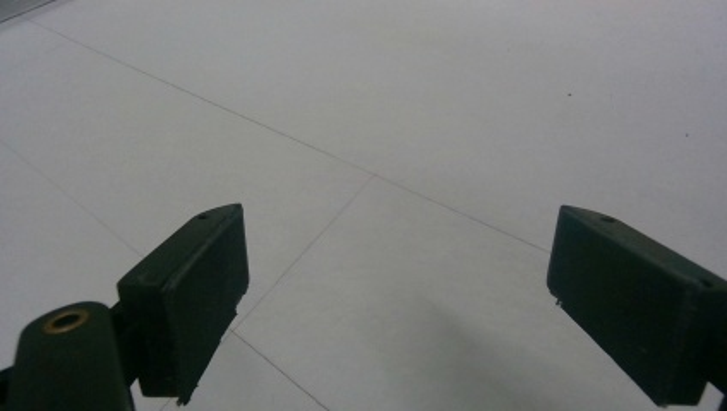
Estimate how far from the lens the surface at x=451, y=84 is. Approximately 0.224 meters.
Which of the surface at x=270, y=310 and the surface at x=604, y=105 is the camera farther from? The surface at x=604, y=105.
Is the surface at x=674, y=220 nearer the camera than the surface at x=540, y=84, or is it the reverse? The surface at x=674, y=220.
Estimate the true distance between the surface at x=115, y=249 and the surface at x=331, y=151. Approximately 0.110 meters.
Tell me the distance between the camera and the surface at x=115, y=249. Approximately 0.165 meters.
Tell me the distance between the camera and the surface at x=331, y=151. Approximately 0.195 meters.
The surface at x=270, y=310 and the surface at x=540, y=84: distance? Approximately 0.194 meters.
